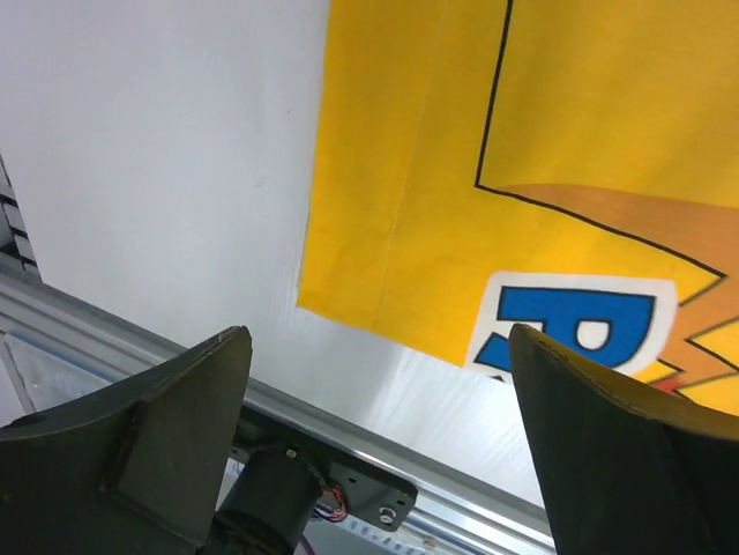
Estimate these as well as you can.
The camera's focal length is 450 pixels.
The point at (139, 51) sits 0.208 m from the camera.
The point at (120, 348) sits 0.368 m from the camera.
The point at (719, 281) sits 0.182 m from the camera.
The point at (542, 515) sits 0.318 m from the camera.
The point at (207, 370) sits 0.113 m from the camera.
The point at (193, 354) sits 0.114 m from the camera.
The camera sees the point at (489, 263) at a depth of 0.212 m.
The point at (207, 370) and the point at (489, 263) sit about 0.141 m from each other.
